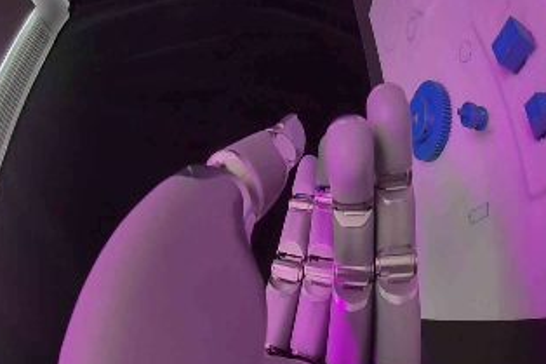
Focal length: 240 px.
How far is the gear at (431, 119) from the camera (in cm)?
17.2
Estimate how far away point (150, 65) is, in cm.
81.2
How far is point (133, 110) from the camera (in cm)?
76.3
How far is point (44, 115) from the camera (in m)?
0.90
